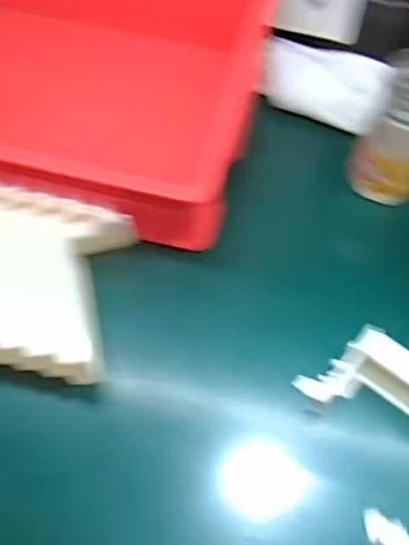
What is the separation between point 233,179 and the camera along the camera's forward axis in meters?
0.595

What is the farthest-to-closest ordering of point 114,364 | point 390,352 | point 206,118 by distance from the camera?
point 114,364 → point 206,118 → point 390,352

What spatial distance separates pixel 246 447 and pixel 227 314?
141mm

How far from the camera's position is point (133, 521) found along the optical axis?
1.765ft

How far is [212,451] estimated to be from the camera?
0.572 m

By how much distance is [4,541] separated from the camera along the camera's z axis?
48.6 centimetres

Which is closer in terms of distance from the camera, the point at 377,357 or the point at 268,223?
the point at 377,357

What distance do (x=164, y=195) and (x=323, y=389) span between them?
0.208m

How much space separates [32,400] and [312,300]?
0.290 metres

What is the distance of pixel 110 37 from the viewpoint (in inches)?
23.06

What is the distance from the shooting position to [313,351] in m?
0.580

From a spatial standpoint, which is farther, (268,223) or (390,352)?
(268,223)

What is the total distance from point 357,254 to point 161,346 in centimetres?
21.7

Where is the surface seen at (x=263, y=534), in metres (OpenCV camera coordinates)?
(0.061, 0.274, 0.565)

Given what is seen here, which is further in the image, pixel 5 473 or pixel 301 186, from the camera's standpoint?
pixel 301 186

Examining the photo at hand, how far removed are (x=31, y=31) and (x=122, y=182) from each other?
19.8 cm

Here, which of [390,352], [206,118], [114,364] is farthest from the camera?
[114,364]

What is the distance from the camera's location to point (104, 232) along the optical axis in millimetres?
488

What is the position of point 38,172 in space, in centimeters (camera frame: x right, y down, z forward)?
(-14.2, -8.3, 51.1)

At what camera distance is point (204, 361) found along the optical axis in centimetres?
58.9

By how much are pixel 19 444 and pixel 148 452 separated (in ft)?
0.403

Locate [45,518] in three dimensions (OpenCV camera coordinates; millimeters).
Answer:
(-147, 228, 511)

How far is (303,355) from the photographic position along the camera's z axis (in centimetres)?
58.2
